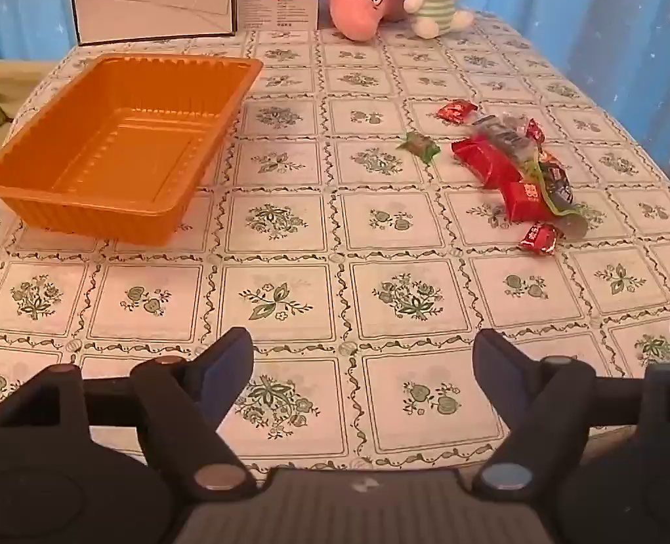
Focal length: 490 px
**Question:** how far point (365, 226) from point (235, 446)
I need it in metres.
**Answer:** 0.219 m

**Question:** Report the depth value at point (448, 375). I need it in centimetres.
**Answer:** 32.7 cm

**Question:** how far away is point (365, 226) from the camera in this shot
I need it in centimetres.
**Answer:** 42.3 cm

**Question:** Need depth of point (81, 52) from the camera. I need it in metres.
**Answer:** 0.648 m

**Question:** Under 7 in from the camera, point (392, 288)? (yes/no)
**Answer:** no

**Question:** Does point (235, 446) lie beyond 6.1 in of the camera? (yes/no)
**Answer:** yes

